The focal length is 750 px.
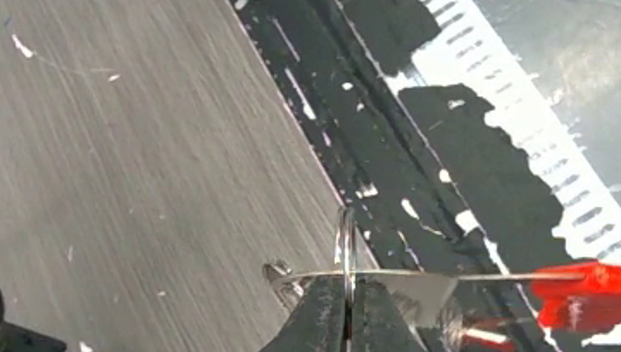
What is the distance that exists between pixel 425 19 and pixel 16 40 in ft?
1.02

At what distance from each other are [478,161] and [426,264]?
0.07 metres

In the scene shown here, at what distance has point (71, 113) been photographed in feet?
1.75

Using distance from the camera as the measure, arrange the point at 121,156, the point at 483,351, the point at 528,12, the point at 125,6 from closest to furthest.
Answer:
the point at 483,351 → the point at 528,12 → the point at 121,156 → the point at 125,6

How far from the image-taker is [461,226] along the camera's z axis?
1.352 feet

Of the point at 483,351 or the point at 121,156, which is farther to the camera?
the point at 121,156

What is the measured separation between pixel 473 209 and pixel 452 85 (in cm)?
7.6

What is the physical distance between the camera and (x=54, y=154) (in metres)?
0.53

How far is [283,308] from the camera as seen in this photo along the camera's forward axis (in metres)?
0.43

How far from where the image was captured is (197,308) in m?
0.46

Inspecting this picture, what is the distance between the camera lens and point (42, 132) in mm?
538

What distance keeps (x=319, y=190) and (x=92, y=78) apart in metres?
0.20

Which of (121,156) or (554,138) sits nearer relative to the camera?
(554,138)

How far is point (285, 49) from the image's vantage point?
1.587 ft

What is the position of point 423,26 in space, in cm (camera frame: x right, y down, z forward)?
(6.9, -9.0, 45.1)

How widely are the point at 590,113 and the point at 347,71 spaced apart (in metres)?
0.15

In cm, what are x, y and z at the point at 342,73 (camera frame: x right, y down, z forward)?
(2.1, -6.3, 46.4)

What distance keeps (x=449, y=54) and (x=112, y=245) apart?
0.25m

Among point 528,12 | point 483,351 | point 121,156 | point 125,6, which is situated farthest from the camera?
point 125,6

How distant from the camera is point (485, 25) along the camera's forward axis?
1.440ft

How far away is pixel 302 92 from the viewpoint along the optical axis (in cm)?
47.1

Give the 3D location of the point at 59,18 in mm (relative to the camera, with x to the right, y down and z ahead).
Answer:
(-182, -115, 560)
